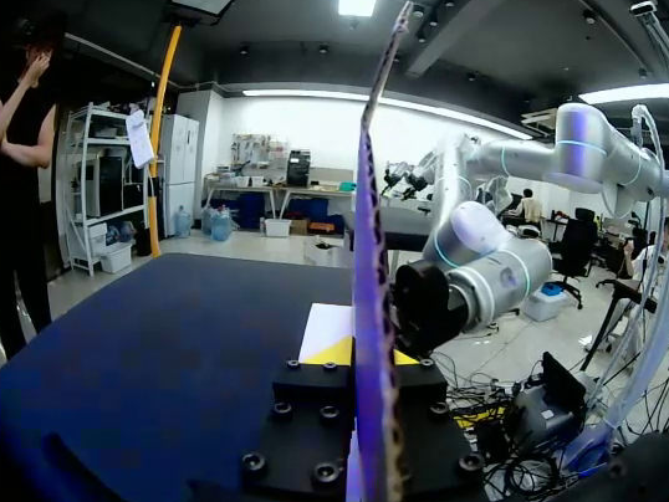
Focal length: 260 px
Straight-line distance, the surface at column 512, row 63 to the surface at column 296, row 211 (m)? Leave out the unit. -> 4.55
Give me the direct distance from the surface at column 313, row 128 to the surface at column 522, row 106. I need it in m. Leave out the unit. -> 4.36
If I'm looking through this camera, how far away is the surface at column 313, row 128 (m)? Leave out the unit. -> 4.54
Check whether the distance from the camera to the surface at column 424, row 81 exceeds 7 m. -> no
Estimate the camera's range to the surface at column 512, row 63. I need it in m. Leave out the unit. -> 2.64
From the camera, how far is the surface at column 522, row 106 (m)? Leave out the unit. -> 3.75
